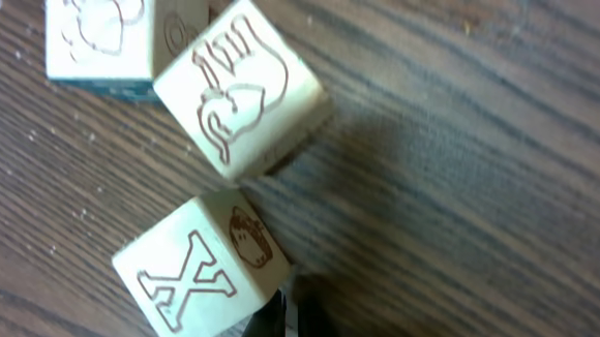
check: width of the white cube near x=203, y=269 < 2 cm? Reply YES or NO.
NO

